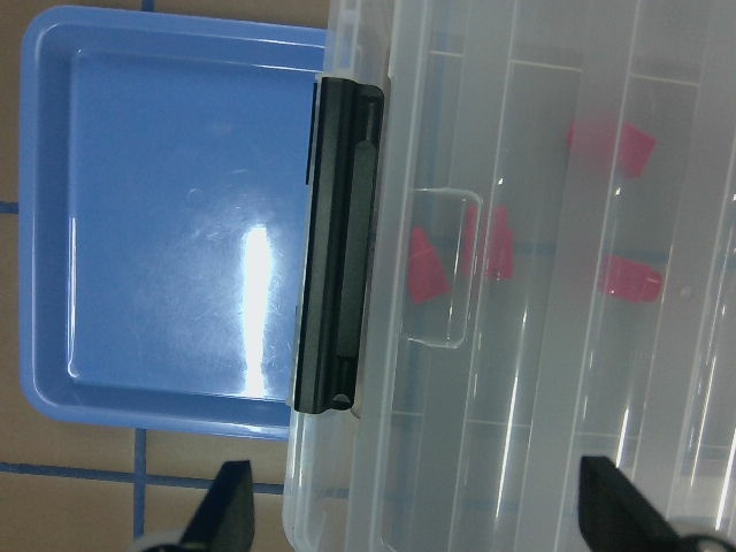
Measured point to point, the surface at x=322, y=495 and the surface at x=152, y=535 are 9.6 inches apart.
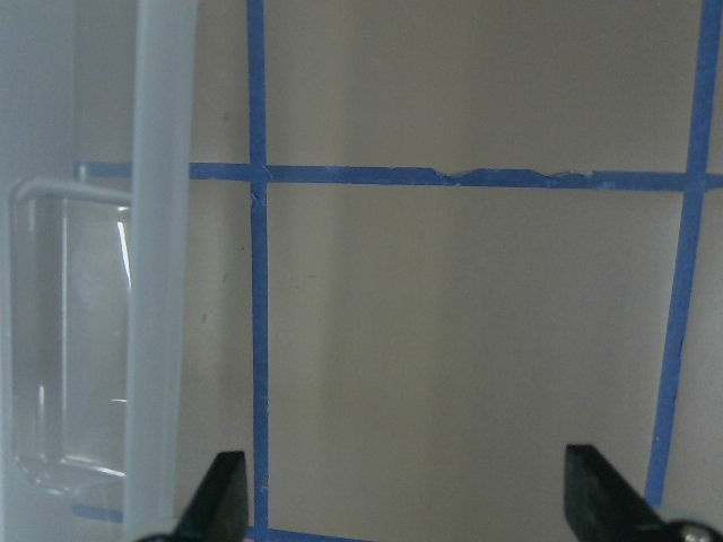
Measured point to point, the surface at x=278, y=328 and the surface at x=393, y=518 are 5.7 inches apart.
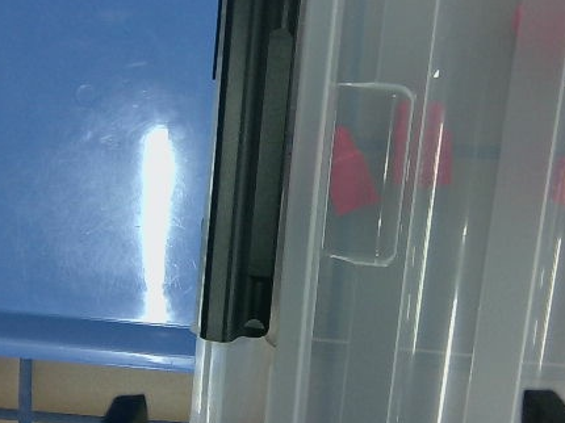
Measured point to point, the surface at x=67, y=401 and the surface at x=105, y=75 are 10.1 inches apart.
